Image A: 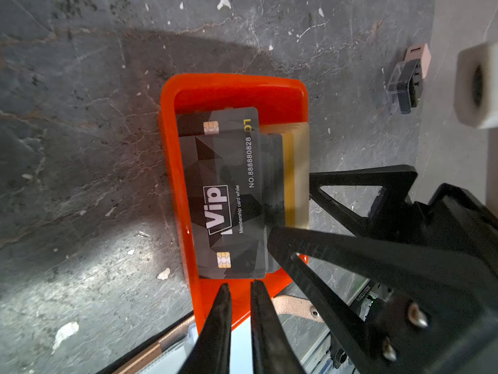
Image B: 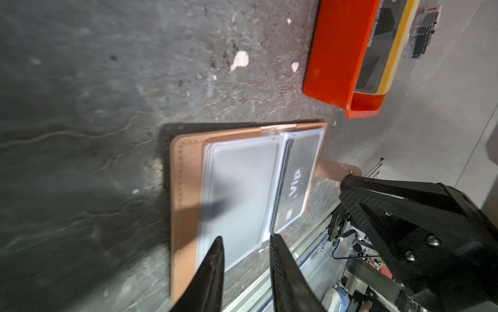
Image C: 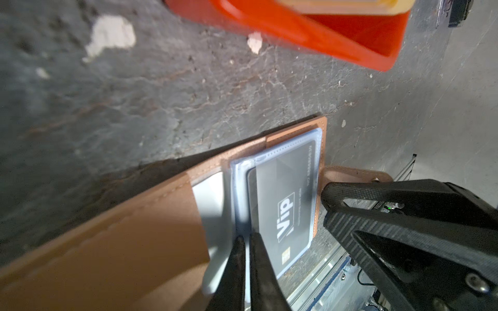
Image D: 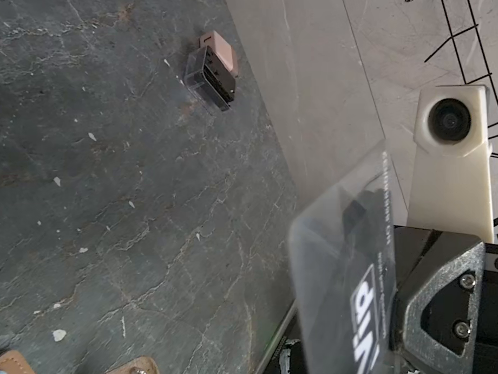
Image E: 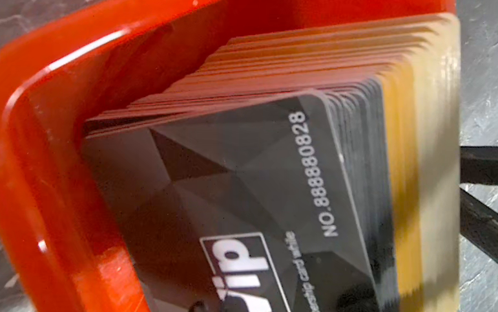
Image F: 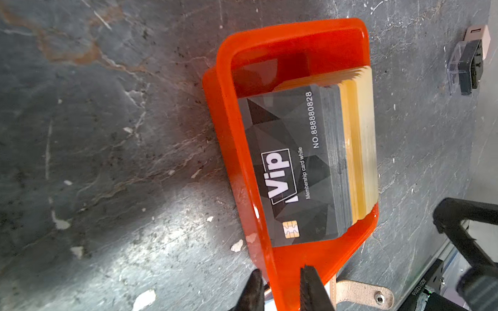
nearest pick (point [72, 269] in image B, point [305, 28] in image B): point [72, 269] in image B
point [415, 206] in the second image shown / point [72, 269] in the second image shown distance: 21 cm
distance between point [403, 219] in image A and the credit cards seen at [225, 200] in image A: 14 cm
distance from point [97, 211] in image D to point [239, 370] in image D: 20 cm
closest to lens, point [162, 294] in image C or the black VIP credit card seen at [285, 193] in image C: point [162, 294] in image C
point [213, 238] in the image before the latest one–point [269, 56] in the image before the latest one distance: 4 cm
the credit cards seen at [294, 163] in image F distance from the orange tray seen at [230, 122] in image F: 5 cm
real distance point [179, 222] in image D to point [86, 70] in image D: 14 cm
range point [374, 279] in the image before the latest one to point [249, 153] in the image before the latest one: 4 cm
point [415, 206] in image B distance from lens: 13 cm
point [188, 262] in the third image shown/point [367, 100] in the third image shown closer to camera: point [188, 262] in the third image shown
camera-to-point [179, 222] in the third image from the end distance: 39 cm
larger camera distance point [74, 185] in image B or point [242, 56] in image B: point [242, 56] in image B
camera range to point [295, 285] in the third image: 18 cm
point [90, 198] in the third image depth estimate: 5 cm
